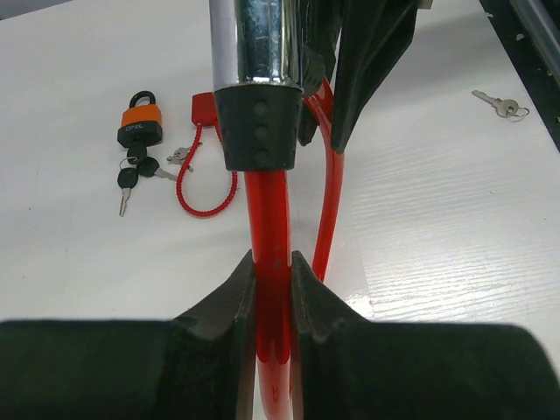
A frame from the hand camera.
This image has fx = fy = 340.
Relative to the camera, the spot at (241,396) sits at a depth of 2.7 inches.
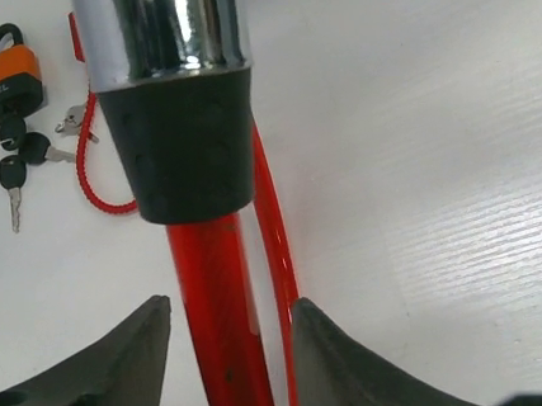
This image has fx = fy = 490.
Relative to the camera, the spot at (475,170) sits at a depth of 9.4 inches.
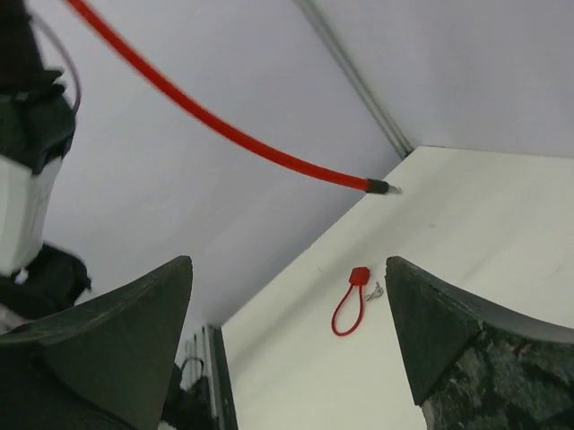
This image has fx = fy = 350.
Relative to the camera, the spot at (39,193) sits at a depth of 16.3 inches.
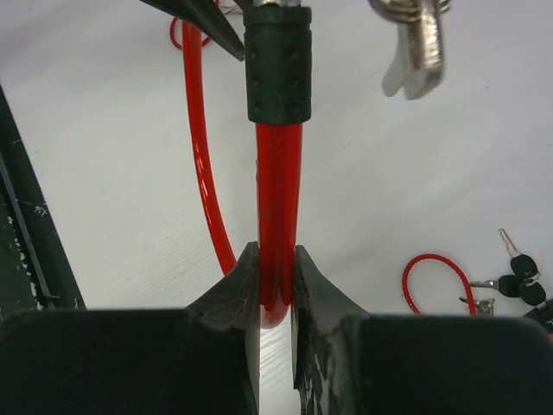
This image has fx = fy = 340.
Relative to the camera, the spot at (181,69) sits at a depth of 17.1 inches.
